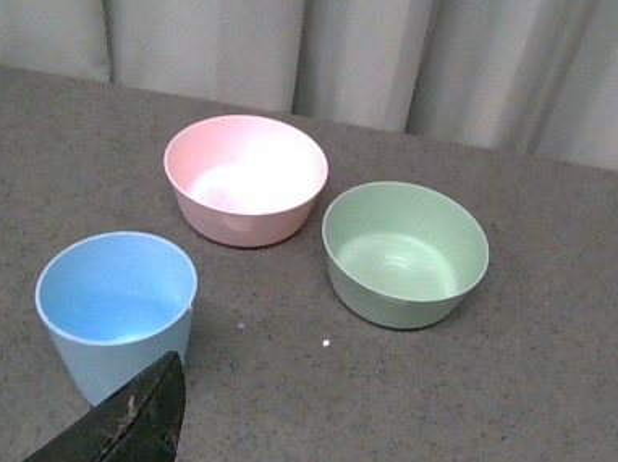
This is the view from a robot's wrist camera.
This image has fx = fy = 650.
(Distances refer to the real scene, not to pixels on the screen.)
distance from point (15,278) to point (101,419) ... 39cm.
point (610,391) to point (327,278) dist ... 21cm.
point (0,233) distance from viewpoint ... 47cm.
